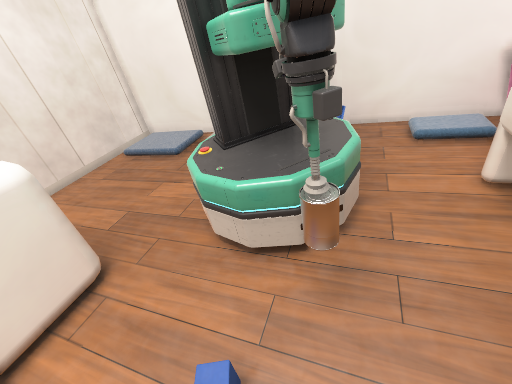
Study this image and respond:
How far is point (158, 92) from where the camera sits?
175.6 cm

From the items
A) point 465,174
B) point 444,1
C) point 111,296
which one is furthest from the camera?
point 444,1

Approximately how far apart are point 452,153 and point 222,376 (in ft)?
3.67

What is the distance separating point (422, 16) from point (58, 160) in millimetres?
1996

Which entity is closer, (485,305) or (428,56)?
(485,305)

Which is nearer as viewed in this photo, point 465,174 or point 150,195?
point 465,174

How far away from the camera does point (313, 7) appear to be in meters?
0.27

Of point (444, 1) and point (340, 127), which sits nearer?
point (340, 127)

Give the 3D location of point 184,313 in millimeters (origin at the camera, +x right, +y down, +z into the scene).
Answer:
(-180, 306, 610)

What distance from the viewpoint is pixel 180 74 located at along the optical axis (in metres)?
1.61

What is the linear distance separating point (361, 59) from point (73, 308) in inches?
60.97

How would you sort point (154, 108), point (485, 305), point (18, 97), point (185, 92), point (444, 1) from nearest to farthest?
point (485, 305)
point (444, 1)
point (18, 97)
point (185, 92)
point (154, 108)

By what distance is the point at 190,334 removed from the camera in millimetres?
563

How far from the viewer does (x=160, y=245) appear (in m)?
0.84

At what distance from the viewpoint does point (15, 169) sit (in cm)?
55.7

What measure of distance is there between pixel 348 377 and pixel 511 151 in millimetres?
782

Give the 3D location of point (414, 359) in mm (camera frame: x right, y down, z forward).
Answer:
(291, 308, 446)

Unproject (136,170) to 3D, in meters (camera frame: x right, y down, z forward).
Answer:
(-0.715, -0.129, 1.451)

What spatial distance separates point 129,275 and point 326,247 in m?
0.63

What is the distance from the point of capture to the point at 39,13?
1.29 m

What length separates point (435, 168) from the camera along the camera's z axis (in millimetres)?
913

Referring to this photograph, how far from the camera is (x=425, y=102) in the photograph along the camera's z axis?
48.74 inches

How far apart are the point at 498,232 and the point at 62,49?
2.13 m
